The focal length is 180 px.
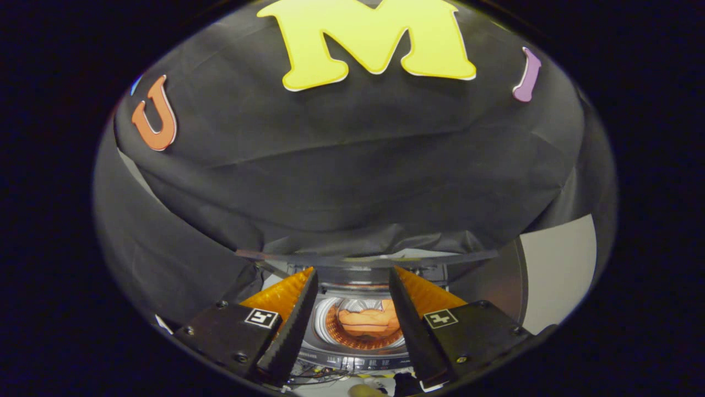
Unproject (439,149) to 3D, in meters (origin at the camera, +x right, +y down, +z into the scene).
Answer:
(0.210, -0.150, 0.402)

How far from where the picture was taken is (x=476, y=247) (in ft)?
3.031

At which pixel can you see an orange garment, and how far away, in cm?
(368, 322), 57.3 cm

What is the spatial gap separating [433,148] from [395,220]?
0.530 m

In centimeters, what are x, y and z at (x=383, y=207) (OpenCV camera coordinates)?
(9.9, 2.9, 68.6)

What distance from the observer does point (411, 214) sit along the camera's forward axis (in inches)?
29.85

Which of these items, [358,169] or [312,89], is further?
[358,169]

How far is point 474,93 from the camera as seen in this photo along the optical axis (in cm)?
23.9

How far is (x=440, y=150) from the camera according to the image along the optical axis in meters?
0.406

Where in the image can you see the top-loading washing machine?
(352, 361)

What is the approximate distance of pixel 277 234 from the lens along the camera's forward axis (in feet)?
3.052

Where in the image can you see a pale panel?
(556,269)

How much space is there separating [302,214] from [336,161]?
35.5 cm

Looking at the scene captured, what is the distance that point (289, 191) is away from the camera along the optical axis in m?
0.533

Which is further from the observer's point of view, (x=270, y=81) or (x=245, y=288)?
(x=245, y=288)

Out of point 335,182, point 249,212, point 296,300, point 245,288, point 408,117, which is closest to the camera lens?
point 296,300

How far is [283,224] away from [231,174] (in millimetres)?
414

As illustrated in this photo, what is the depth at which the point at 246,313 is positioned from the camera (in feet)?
0.198

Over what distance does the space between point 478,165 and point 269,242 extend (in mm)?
1165

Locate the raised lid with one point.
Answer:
(364, 258)

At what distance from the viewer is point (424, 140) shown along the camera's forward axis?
1.232ft
